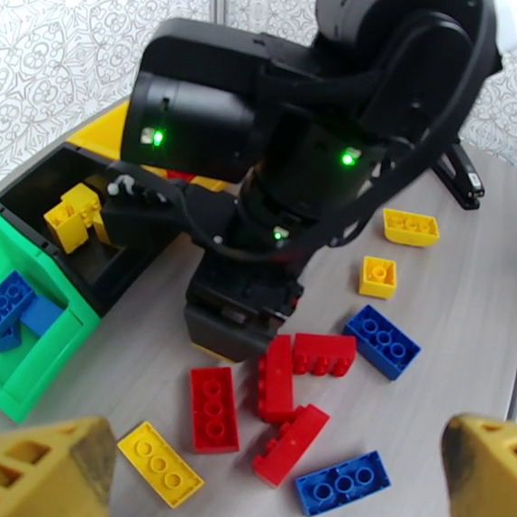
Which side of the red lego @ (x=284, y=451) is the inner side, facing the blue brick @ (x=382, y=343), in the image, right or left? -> Right.
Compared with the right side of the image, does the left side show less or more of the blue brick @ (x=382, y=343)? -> Less.
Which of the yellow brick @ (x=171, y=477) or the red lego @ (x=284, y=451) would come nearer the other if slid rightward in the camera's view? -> The yellow brick.
